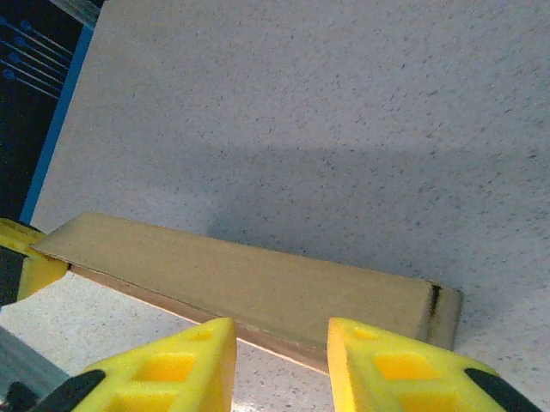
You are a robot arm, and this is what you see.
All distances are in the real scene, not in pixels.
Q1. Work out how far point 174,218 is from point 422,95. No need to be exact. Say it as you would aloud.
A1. Thirty-four centimetres

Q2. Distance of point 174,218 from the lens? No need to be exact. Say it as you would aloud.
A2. Forty-six centimetres

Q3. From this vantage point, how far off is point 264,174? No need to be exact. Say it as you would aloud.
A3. Forty centimetres

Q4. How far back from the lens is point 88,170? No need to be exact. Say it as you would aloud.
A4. Sixty centimetres

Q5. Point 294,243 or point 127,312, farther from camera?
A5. Point 127,312

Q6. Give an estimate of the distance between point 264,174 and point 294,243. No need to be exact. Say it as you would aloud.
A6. Nine centimetres

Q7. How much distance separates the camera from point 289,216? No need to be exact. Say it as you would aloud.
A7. Thirty-seven centimetres

